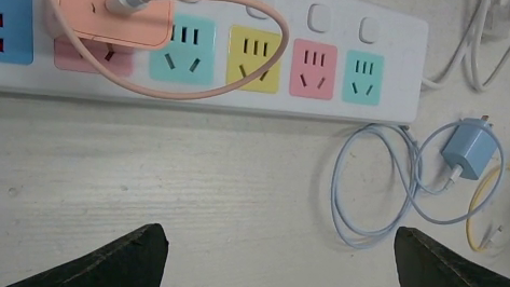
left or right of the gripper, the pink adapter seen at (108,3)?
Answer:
From what I can see, left.
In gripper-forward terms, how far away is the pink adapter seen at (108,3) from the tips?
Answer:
Something like 0.07 meters.
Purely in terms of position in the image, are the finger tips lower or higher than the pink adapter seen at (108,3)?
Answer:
The finger tips are lower in the image.
